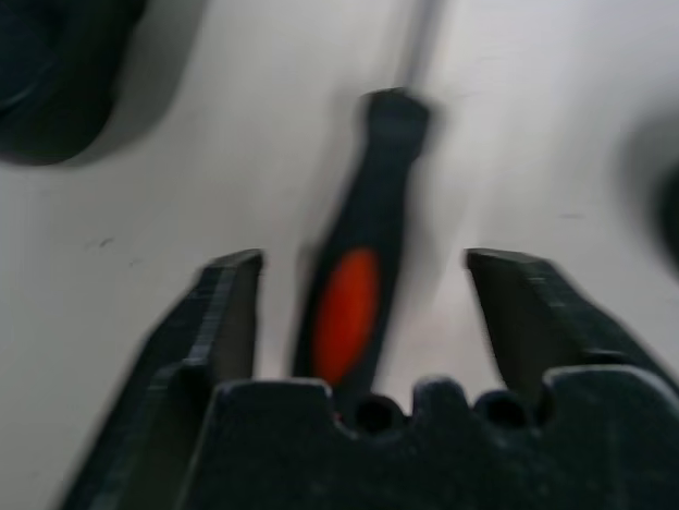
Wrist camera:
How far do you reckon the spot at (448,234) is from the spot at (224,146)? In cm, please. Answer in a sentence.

The direct distance between the spot at (448,234) and the spot at (224,146) works out to 7.1 cm.

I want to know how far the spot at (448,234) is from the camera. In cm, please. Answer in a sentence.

The spot at (448,234) has a depth from the camera of 11.9 cm.

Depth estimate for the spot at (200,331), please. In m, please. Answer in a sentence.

The camera is separated from the spot at (200,331) by 0.067 m.

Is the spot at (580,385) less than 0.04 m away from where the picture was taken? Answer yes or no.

no

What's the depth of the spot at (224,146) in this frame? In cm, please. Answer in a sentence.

The estimated depth of the spot at (224,146) from the camera is 13.0 cm.

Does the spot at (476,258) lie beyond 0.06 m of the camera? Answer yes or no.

yes

